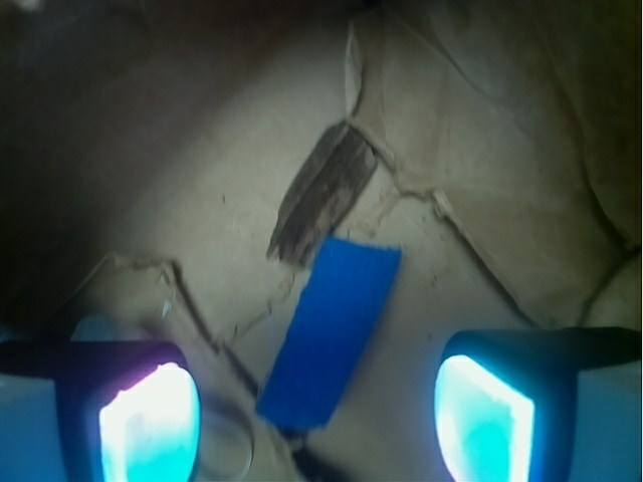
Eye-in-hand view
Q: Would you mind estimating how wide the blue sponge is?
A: 2.8 cm
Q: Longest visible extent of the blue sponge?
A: 7.4 cm
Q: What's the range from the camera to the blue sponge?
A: 12.2 cm
